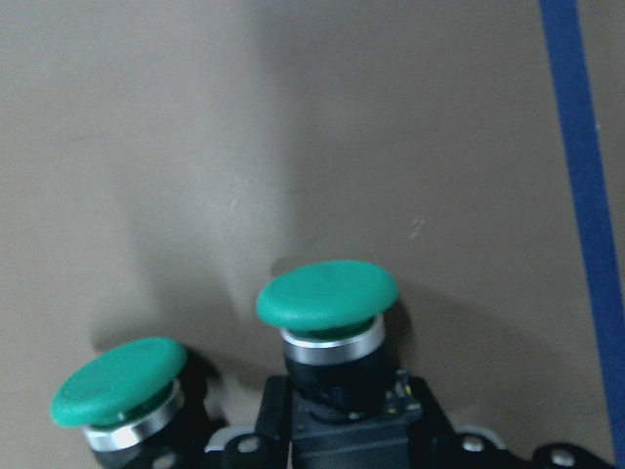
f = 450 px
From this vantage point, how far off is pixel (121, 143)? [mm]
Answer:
Pixel (121, 143) sits about 138 millimetres away.
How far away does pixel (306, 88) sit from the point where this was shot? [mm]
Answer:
Close to 134 millimetres.
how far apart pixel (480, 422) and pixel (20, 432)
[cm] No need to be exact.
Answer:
About 16 centimetres.
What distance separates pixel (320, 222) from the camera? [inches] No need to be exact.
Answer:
6 inches.
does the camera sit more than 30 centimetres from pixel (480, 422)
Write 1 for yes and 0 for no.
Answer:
0
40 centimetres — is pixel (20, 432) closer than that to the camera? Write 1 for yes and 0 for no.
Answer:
1
